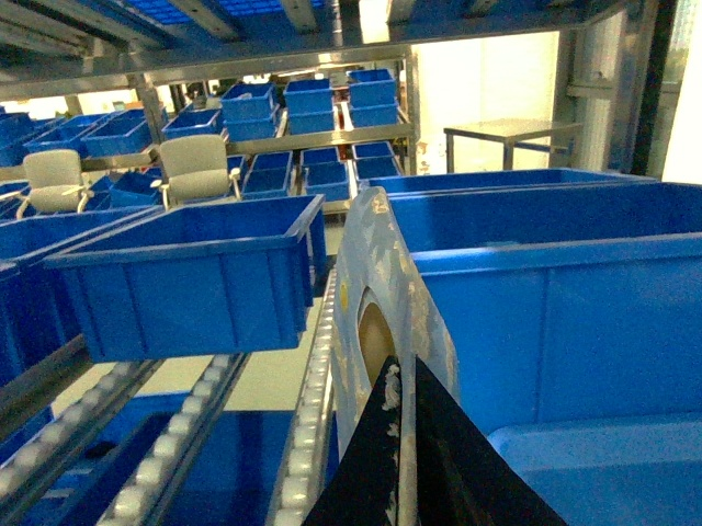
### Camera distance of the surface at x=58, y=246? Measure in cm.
approx. 72.3 cm

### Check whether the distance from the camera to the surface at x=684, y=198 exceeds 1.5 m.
no

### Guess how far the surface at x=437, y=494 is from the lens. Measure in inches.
approx. 2.9 in

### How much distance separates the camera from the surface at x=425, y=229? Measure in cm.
approx. 66.6 cm

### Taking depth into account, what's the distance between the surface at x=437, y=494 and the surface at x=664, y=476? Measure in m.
approx. 0.380 m

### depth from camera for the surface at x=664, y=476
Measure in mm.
approx. 347 mm

